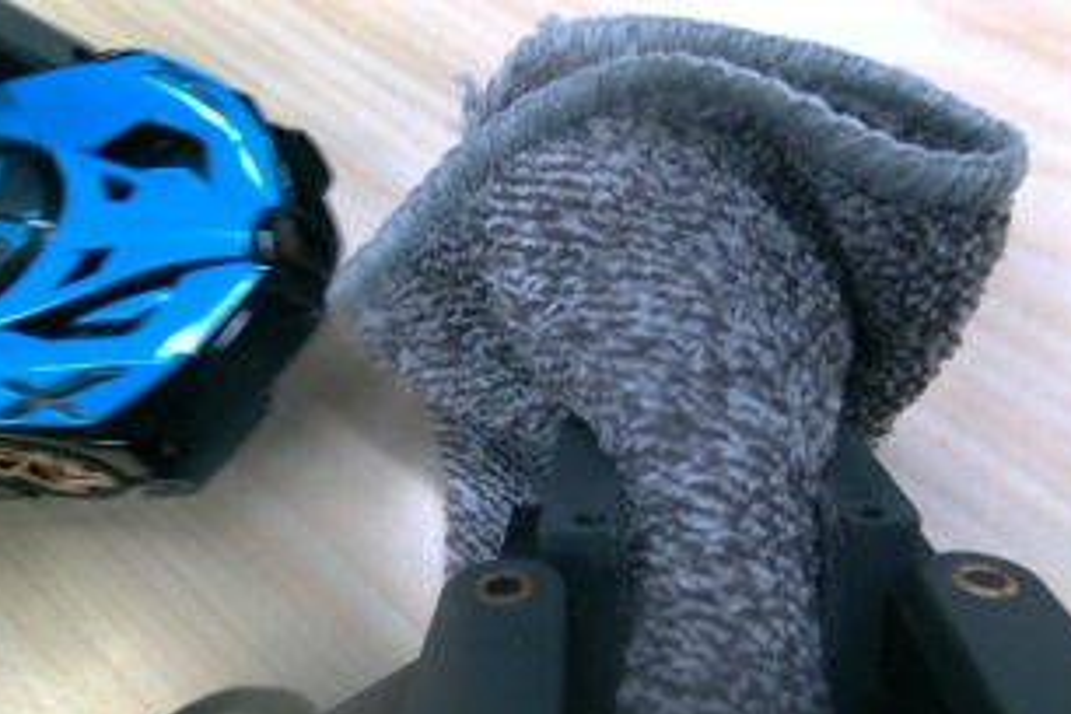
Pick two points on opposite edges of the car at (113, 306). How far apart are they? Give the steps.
Real size ≈ 6.4 cm
Edges: (113, 54), (113, 491)
Size in the image = 491 − 54 = 437 px
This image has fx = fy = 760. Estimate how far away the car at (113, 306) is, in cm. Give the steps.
Depth = focal length × real size / size in the image = 760 × 6.4 / 437 = 11.1 cm
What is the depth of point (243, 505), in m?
0.13
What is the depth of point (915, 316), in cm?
8.6
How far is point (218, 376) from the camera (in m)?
0.11
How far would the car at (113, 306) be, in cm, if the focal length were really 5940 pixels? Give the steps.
Depth = focal length × real size / size in the image = 5940 × 6.4 / 437 = 87.0 cm
